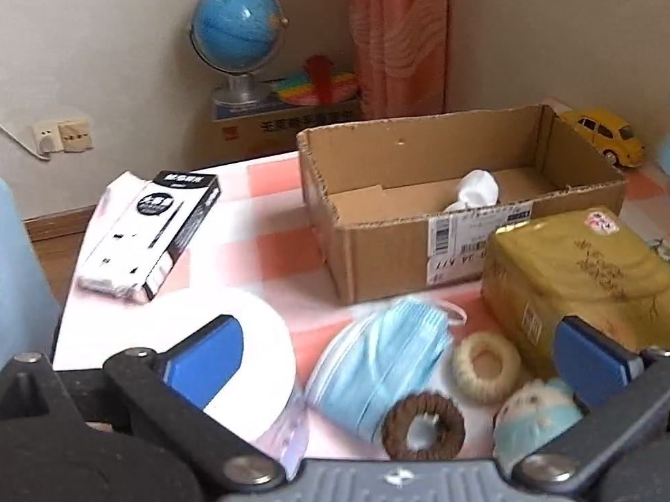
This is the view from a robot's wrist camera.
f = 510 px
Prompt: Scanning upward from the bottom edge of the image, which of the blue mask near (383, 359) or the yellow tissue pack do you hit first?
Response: the blue mask

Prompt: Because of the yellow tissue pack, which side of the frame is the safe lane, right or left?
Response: left

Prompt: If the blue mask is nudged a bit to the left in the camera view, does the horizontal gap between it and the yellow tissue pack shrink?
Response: no

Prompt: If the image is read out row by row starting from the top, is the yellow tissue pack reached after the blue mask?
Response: no

